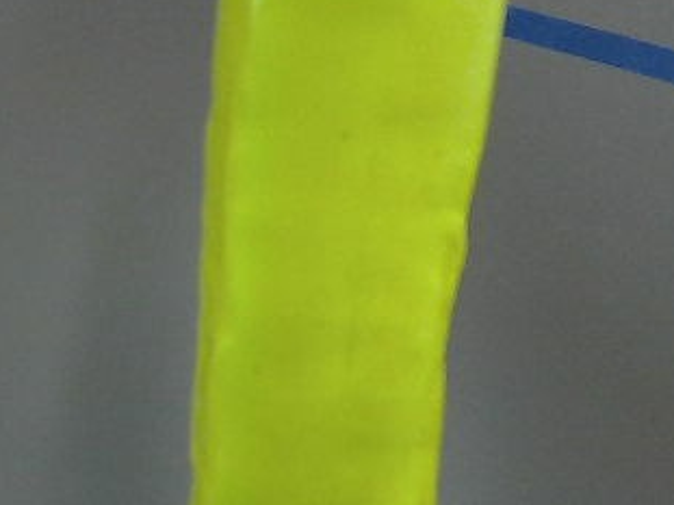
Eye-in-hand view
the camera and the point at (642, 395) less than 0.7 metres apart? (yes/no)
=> Yes.
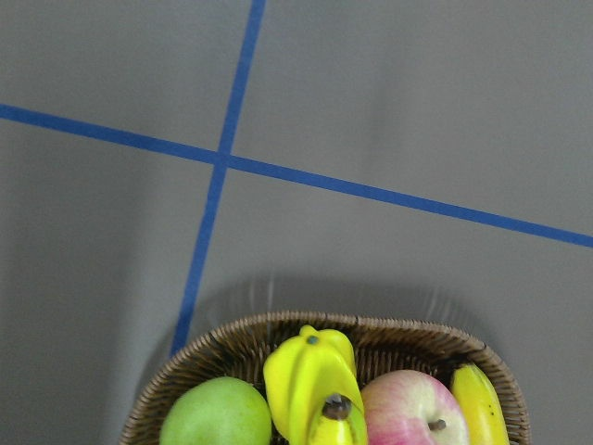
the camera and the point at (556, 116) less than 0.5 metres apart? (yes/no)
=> Yes.
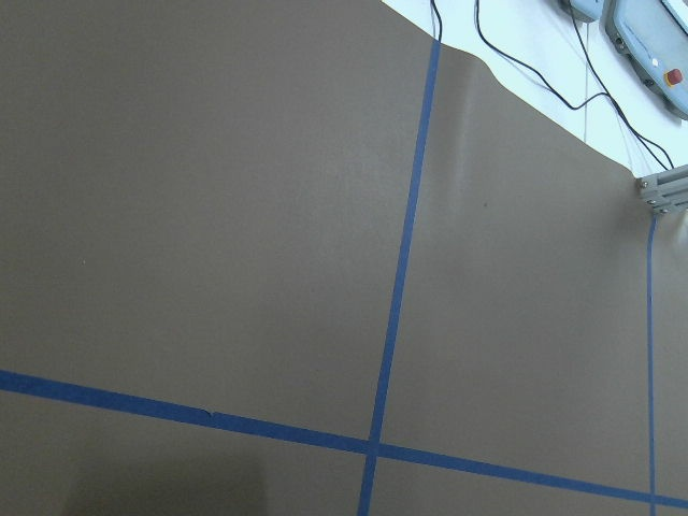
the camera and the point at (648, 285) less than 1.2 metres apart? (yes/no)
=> Yes.
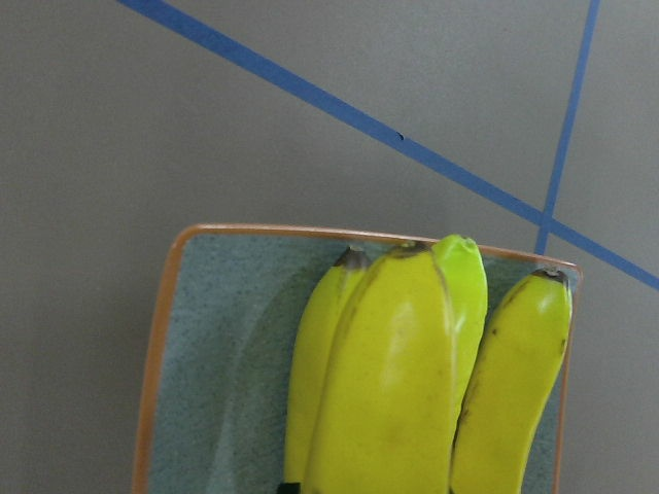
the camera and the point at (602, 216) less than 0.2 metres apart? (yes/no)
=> No.
